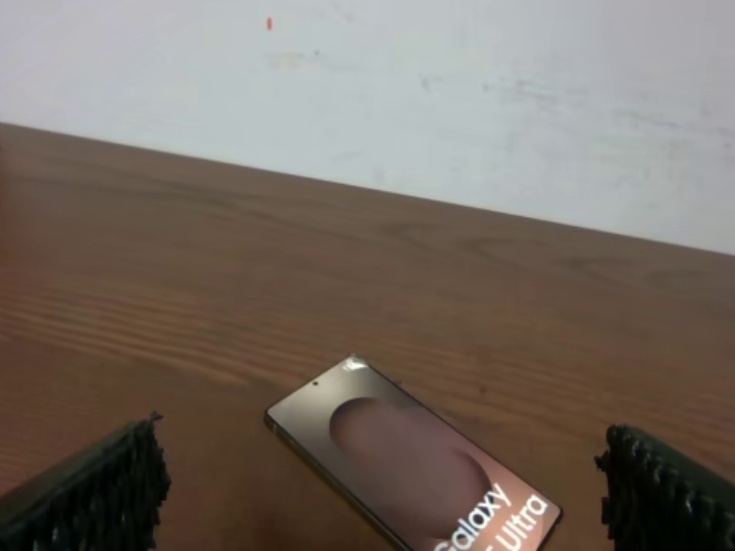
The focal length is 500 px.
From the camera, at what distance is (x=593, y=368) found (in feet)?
1.255

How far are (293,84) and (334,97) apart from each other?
0.049 metres

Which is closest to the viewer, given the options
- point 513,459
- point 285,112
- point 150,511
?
point 150,511

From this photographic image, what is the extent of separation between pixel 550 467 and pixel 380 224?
1.047ft

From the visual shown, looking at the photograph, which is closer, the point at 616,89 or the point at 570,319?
the point at 570,319

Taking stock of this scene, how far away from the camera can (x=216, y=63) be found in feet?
1.886

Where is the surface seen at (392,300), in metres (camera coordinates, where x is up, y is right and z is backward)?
(-0.022, 0.022, -0.427)

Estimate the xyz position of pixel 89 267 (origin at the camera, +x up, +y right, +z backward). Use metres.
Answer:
(0.007, -0.225, -0.417)

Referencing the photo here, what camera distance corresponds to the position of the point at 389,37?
533 millimetres

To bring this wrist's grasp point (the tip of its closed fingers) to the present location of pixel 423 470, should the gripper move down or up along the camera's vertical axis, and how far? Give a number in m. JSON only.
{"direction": "down", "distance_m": 0.079}

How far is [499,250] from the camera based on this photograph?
1.738 ft

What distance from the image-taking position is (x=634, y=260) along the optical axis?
1.803 ft

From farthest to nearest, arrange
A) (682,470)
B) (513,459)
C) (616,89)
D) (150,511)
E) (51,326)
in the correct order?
(616,89) → (51,326) → (513,459) → (150,511) → (682,470)

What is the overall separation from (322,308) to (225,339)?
81 millimetres

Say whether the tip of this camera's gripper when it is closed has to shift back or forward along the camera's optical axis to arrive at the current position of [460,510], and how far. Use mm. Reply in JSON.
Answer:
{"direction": "forward", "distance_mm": 170}

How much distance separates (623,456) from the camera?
88mm

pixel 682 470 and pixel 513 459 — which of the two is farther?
pixel 513 459

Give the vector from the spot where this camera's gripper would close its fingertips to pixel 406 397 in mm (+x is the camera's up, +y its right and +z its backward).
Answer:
(-45, 21, -228)

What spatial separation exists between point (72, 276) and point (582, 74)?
0.527 m

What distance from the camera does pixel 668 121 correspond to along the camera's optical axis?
0.535 m

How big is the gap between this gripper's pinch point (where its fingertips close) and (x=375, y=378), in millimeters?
240

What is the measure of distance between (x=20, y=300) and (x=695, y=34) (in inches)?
25.85

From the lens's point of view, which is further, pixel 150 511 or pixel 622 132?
pixel 622 132

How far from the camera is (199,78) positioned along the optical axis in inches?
23.07

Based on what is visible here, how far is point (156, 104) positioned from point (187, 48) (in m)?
0.081

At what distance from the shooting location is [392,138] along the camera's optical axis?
1.934ft

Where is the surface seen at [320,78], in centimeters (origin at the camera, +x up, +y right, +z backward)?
(22.2, -5.2, -56.6)
